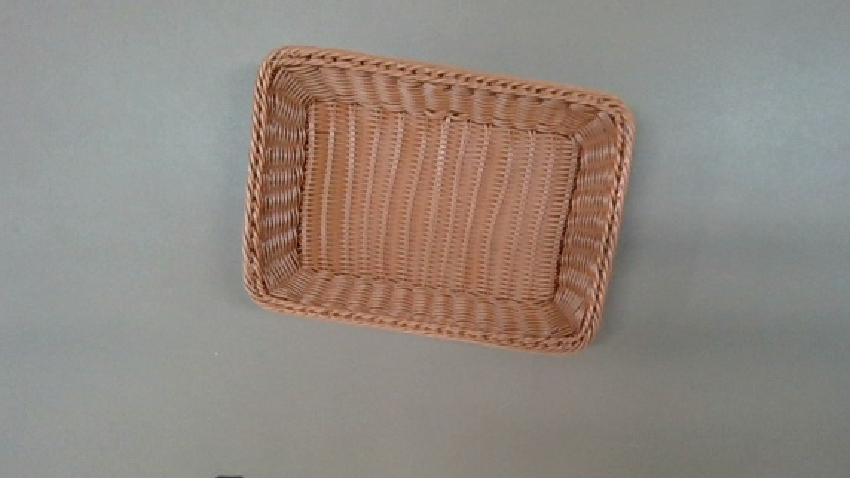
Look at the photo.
(1) Width across the brown basket at (439, 201), please. (Unit: millimetres)
Solution: About 242 mm.
(2) Quick one: depth of the brown basket at (439, 201), in millimetres?
Solution: Close to 586 mm.
(3) Guess the length of the brown basket at (439, 201). (Unit: millimetres)
Solution: Around 342 mm long.
